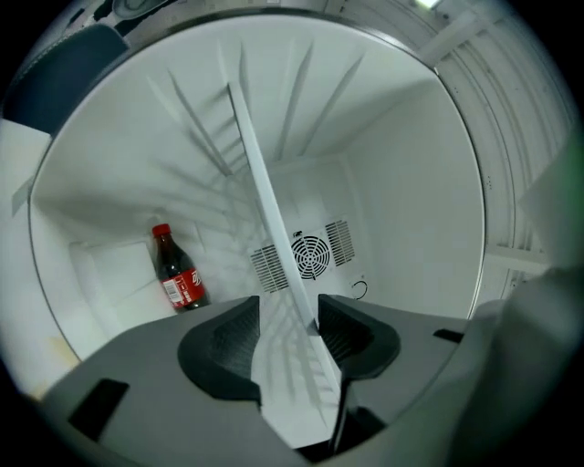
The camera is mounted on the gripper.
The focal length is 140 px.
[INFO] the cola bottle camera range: 6.5 in
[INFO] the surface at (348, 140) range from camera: 7.4 in
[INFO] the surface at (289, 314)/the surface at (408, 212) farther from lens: the surface at (289, 314)
